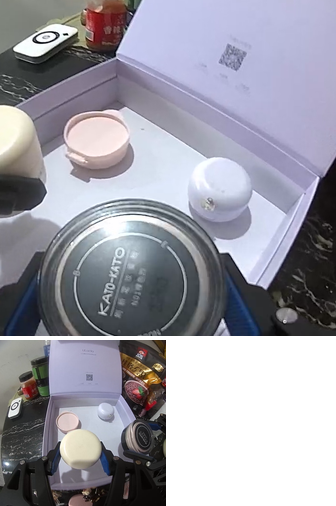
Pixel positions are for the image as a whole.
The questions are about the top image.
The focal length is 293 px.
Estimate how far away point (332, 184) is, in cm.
25.2
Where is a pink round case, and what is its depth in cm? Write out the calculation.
Pixel: (97, 139)
Edge pixels: (64, 144), (129, 136)
Size in pixels = sqrt((129 - 64)^2 + (144 - 136)^2) = 65 px
Actual size ≈ 5.7 cm
Distance from the camera = focal length * actual size / size in pixels = 293 * 5.7 / 65 = 25.7 cm
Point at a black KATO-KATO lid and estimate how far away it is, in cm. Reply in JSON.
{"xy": [131, 303], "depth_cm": 9.0}
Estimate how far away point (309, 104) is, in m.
0.19
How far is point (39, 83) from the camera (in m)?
0.35
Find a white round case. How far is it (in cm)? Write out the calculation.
Pixel: (221, 189)
Edge pixels: (189, 179), (249, 202)
Size in pixels = sqrt((249 - 189)^2 + (202 - 179)^2) = 64 px
Actual size ≈ 4.8 cm
Distance from the camera = focal length * actual size / size in pixels = 293 * 4.8 / 64 = 22.0 cm
